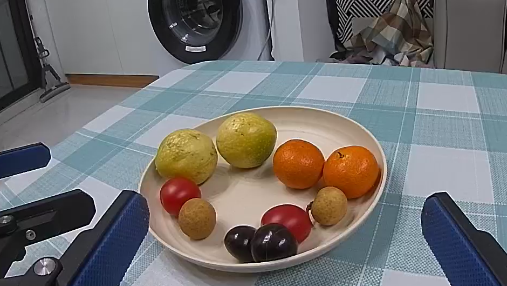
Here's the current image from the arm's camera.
The large orange seen at (297, 161) is approximately 0.04 metres in width.
The span of the brown round fruit seen at (196, 220) from edge to edge is 0.03 metres.
Between the large orange seen at (297, 161) and the tomato seen at (292, 217), the one more in the foreground is the tomato.
In the depth comparison of the cream plate seen at (241, 195) and the brown round fruit seen at (196, 220), the closer one is the brown round fruit.
